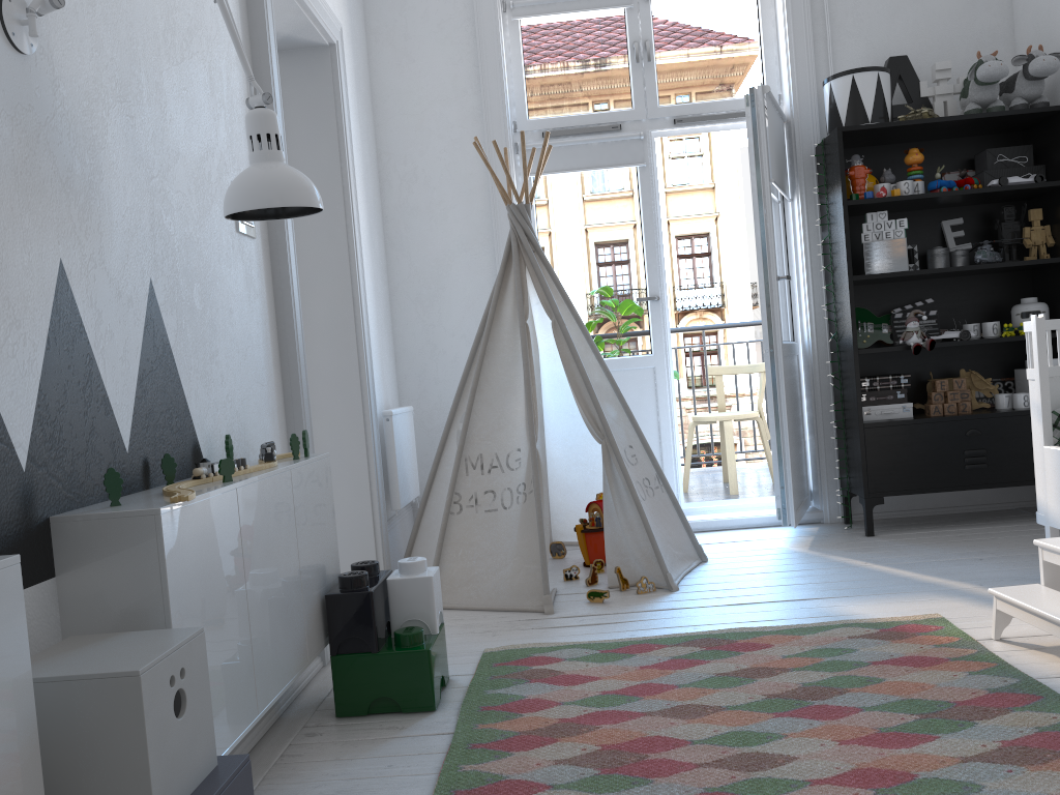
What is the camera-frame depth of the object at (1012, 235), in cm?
389.5
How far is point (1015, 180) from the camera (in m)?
3.740
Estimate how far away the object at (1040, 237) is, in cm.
382.9
